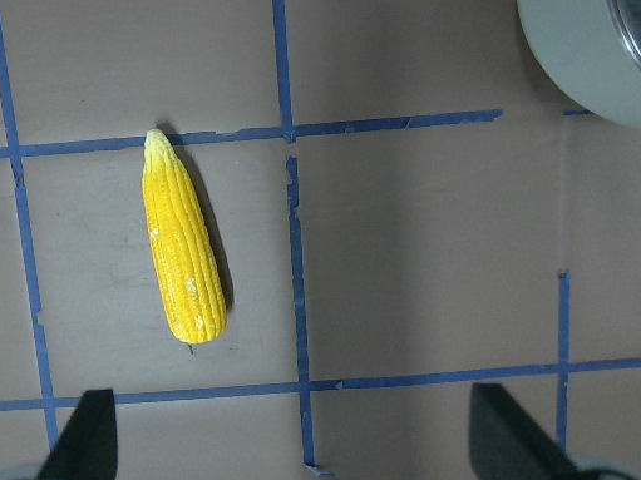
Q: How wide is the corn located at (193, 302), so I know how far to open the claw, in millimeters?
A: Around 48mm.
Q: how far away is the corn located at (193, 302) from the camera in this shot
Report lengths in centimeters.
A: Around 50cm.
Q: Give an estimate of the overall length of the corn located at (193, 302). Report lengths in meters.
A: Around 0.19m.
